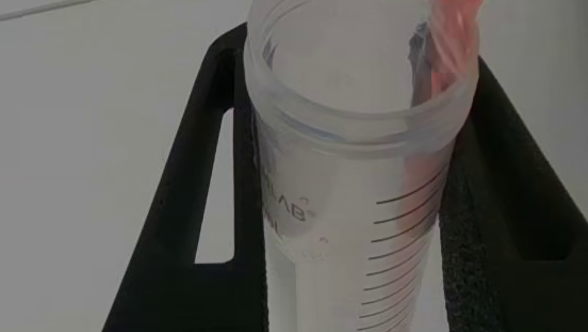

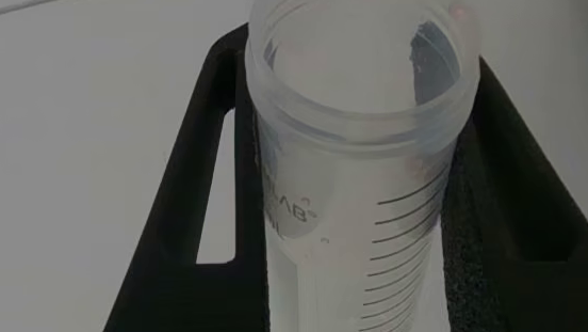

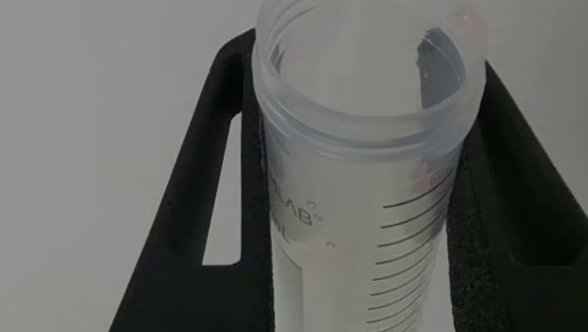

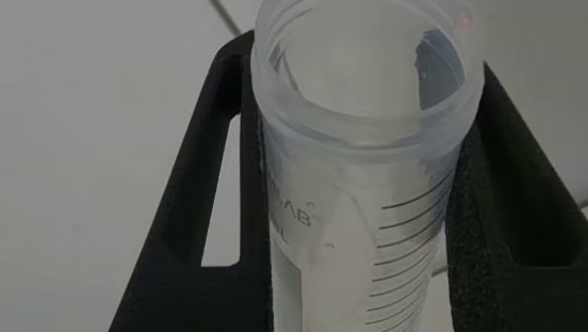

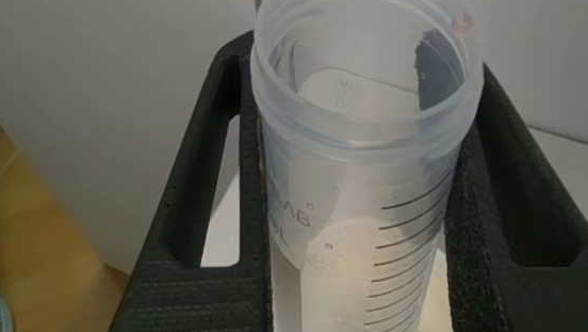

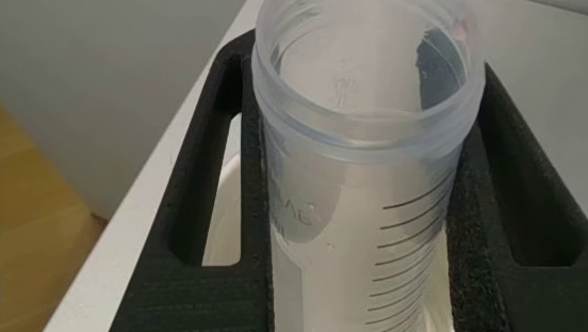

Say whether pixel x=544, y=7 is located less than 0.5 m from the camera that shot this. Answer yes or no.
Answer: yes
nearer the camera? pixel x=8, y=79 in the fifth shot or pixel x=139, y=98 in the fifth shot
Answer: pixel x=139, y=98 in the fifth shot
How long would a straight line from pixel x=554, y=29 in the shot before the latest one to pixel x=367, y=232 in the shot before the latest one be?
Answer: about 0.264 m
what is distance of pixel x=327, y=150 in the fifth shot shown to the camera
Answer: about 0.097 m
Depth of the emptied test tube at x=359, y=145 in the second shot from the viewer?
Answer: about 0.096 m
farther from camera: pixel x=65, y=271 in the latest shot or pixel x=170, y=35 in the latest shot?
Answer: pixel x=65, y=271 in the latest shot
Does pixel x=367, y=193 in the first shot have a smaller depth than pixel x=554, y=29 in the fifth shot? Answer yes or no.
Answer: yes
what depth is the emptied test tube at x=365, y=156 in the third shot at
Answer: about 0.096 m
